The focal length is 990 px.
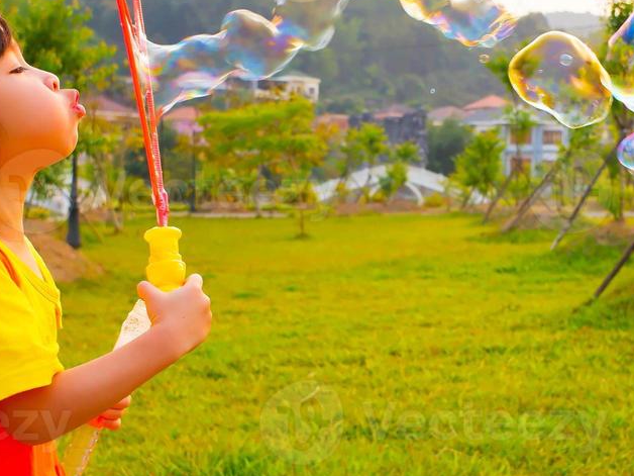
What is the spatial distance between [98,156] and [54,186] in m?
5.49

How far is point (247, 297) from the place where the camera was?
1076 centimetres

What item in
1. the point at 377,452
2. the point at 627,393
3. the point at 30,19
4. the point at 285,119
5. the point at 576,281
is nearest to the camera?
the point at 377,452

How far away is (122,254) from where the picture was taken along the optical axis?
1722cm

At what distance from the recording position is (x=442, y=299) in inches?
399

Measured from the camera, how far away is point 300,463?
4.29m

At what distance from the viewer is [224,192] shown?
37856mm

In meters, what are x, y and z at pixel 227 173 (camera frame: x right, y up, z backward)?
(-3.05, 2.23, -34.29)

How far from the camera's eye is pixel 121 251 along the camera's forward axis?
1806cm

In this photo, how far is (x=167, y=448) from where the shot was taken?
15.2ft

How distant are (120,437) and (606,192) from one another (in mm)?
14884

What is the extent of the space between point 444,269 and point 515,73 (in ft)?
28.5

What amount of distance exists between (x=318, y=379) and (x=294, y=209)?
2581cm

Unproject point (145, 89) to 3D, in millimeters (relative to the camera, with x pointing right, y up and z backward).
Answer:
(-273, 238, -1601)

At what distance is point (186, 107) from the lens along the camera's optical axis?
169ft

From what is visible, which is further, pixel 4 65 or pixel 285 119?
pixel 285 119

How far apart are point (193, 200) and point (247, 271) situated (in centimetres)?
2434

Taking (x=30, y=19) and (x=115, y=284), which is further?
(x=30, y=19)

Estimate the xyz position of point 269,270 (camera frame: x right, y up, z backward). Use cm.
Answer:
(-67, -45, -1404)

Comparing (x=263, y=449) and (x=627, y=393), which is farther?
(x=627, y=393)

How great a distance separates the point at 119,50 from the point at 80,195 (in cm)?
1016

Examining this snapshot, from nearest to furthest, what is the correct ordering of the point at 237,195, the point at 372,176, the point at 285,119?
the point at 285,119 → the point at 237,195 → the point at 372,176

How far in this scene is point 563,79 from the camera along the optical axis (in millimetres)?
4469
